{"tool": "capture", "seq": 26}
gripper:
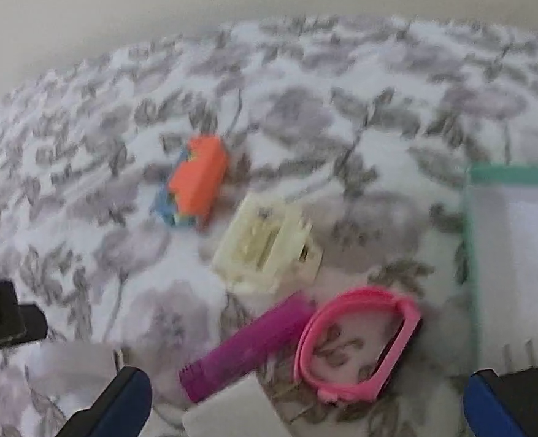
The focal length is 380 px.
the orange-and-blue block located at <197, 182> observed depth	249 mm.
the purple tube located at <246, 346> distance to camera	185 mm.
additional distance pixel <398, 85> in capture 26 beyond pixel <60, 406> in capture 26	89 mm.
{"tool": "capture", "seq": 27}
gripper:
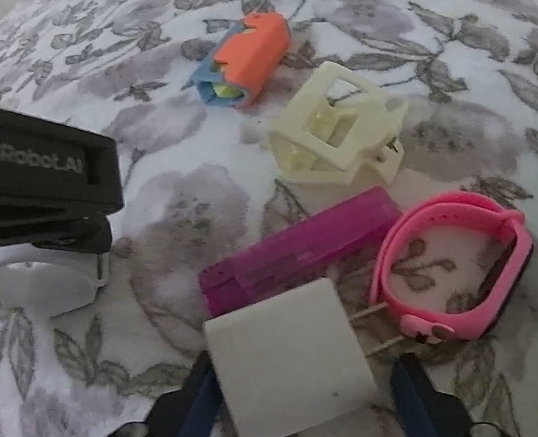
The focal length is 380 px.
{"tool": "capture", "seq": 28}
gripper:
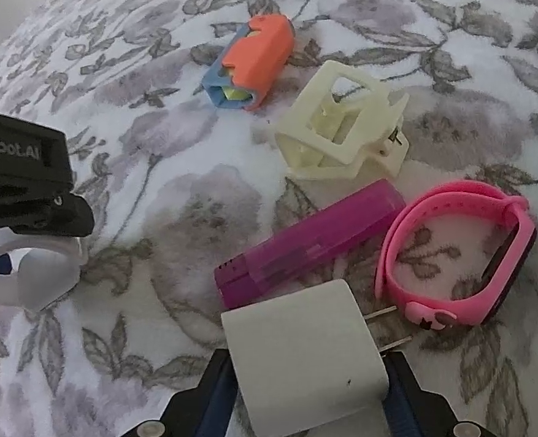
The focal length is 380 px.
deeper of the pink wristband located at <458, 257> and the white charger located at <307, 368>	The pink wristband.
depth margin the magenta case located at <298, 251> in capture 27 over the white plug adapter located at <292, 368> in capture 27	38 mm.
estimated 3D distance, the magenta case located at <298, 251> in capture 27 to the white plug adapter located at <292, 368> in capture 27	48 mm.
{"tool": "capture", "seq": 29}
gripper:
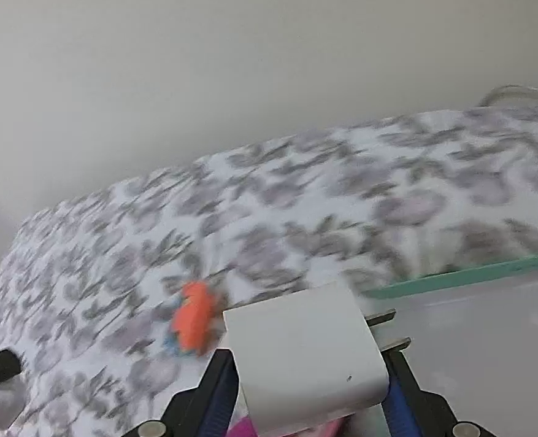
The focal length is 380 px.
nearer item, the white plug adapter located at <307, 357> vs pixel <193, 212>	The white plug adapter located at <307, 357>.
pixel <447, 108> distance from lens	436 mm.
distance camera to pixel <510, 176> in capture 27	147 mm.
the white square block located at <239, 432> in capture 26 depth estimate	143 mm.
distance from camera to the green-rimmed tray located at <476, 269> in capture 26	166 mm.
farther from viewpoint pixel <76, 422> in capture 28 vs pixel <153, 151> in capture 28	Pixel <153, 151> in capture 28.
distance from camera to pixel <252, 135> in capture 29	552 mm.
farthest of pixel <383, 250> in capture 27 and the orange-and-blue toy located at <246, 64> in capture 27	The orange-and-blue toy located at <246, 64> in capture 27.
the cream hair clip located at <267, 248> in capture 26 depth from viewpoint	200 mm.
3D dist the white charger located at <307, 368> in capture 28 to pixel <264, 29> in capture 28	194 mm.
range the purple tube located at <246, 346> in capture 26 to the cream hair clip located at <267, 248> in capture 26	53 mm.
